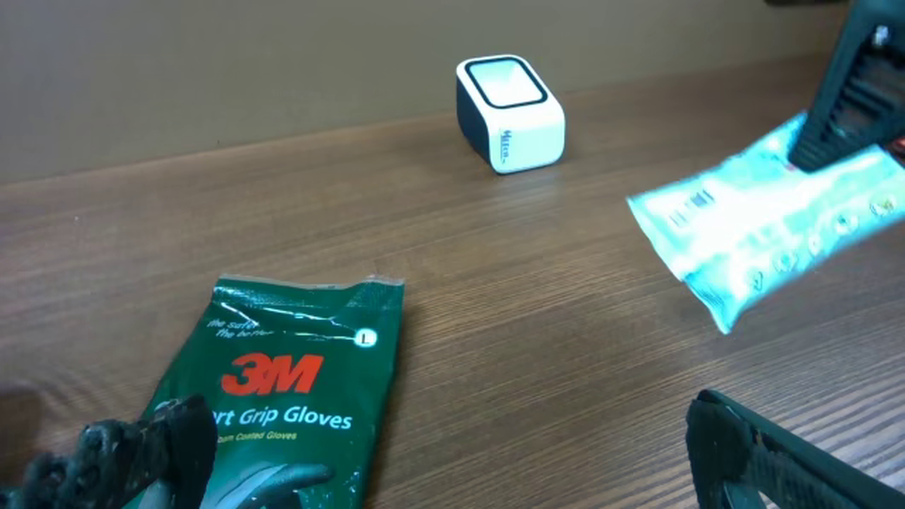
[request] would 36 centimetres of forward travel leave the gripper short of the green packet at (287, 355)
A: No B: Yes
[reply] A: No
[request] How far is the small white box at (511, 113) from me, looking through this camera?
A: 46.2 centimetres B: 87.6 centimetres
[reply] A: 46.2 centimetres
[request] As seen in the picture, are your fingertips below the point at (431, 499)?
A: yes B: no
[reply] B: no
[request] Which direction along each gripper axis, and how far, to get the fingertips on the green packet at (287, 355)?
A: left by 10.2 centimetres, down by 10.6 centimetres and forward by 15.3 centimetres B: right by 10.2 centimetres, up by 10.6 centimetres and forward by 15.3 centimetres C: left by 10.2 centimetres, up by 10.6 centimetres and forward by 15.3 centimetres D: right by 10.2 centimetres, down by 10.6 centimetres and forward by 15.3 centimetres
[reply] A: left by 10.2 centimetres, down by 10.6 centimetres and forward by 15.3 centimetres
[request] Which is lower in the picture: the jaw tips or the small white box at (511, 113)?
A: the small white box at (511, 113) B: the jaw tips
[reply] B: the jaw tips
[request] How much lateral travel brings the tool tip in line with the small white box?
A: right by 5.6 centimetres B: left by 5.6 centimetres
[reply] A: right by 5.6 centimetres
